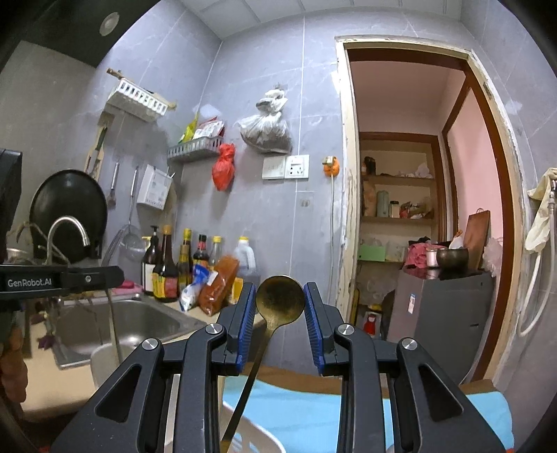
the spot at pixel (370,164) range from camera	1834 mm
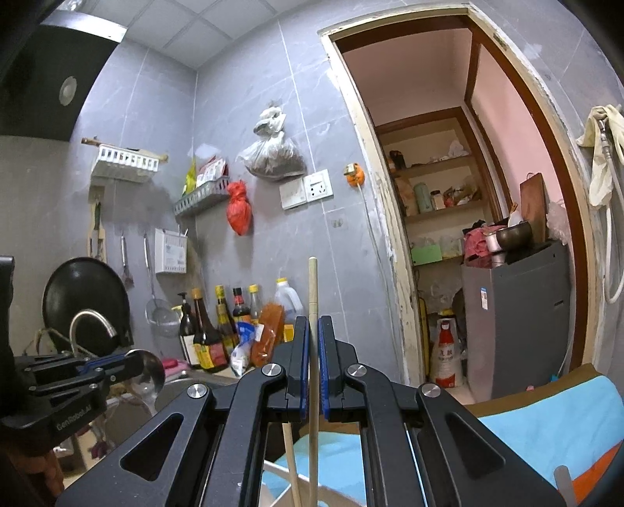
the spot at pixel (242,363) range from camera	637 mm
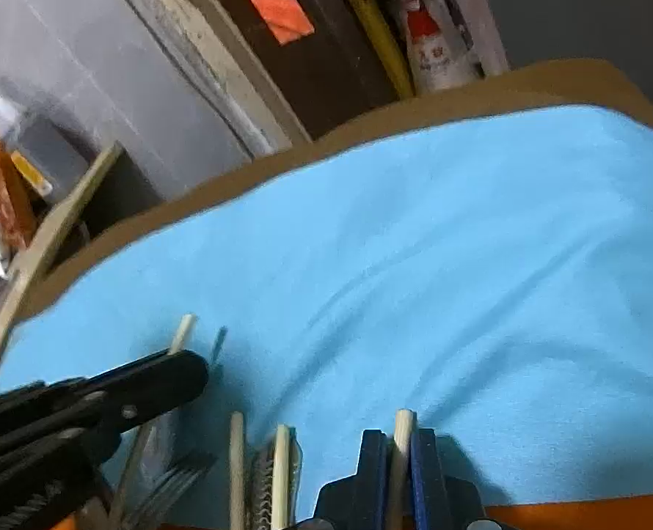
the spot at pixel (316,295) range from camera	168 mm
